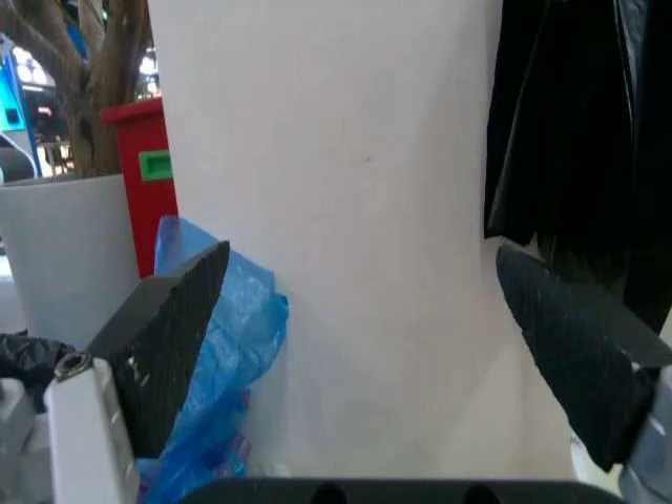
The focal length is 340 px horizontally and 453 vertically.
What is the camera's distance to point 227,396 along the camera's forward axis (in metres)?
0.398

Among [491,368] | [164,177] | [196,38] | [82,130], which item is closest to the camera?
[196,38]

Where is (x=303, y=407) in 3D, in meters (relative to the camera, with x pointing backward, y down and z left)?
(-0.548, 0.185, 0.048)

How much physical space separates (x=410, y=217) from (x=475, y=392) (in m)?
0.233

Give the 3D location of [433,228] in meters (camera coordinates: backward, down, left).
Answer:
(-0.479, -0.027, -0.140)

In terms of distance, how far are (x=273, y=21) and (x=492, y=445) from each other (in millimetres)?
572

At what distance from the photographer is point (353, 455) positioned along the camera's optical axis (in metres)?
0.559

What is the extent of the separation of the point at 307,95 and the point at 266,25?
8.2 cm

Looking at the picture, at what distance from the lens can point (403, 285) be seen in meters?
0.498

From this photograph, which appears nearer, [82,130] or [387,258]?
[387,258]

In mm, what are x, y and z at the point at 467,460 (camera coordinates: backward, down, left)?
(-549, 250, -217)

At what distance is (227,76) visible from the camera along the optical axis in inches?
17.67

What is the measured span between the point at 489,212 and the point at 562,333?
0.392m

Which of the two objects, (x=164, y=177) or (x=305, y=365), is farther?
(x=164, y=177)

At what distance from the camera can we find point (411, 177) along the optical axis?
466 mm

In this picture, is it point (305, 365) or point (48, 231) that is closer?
point (305, 365)

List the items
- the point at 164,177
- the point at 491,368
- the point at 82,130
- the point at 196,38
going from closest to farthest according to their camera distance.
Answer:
the point at 196,38, the point at 491,368, the point at 164,177, the point at 82,130

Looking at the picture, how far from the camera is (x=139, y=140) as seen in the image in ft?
2.031

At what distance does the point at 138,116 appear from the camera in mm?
610

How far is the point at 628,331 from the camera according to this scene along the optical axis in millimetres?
78

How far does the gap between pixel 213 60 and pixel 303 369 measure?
35.6cm

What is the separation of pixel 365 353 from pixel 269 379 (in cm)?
15.7

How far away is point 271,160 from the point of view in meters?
0.470
